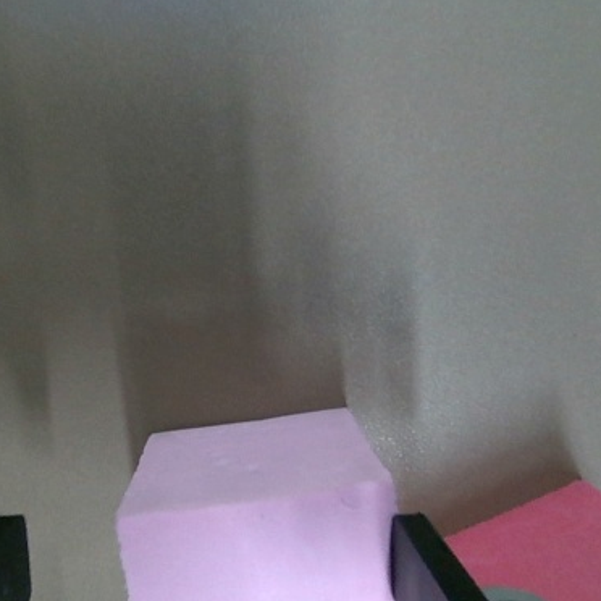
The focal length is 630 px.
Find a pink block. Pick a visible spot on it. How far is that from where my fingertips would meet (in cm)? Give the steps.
Where the fingertips would meet: pixel (213, 521), depth ≈ 16.4 cm
Pink block: pixel (256, 524), depth ≈ 13.2 cm
Forward = object depth - fingertip depth = 13.2 - 16.4 = -3.2 cm
Right of the fingertips ≈ 1.1 cm
Down from the fingertips ≈ -1.1 cm
Total distance = sqrt(forward^2 + right^2 + down^2) = sqrt((-3.2)^2 + 1.1^2 + (-1.1)^2) = 3.6 cm
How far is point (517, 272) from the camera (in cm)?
19.0
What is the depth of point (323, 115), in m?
0.185
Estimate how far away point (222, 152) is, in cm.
18.6
